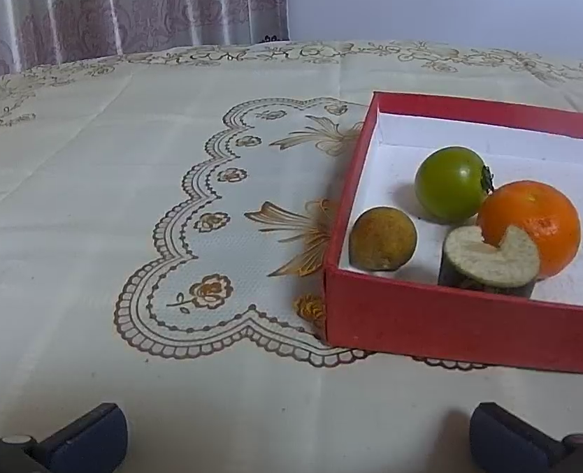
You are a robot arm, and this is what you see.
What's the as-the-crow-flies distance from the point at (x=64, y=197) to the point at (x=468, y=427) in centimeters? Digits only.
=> 25.5
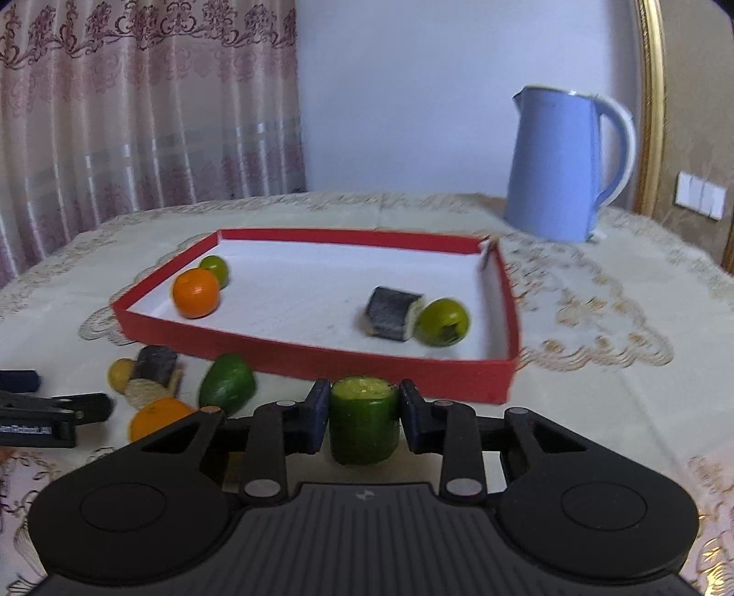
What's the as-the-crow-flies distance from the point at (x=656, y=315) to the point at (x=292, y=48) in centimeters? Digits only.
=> 143.9
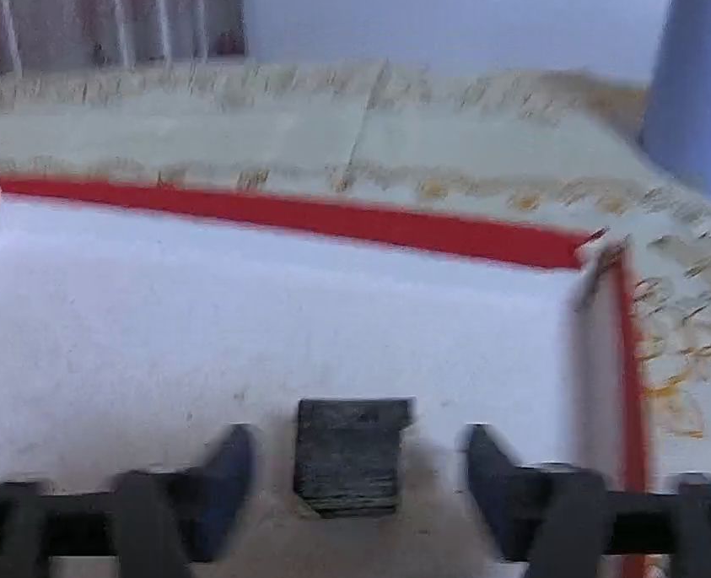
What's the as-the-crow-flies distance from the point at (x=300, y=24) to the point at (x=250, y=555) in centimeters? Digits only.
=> 118.8
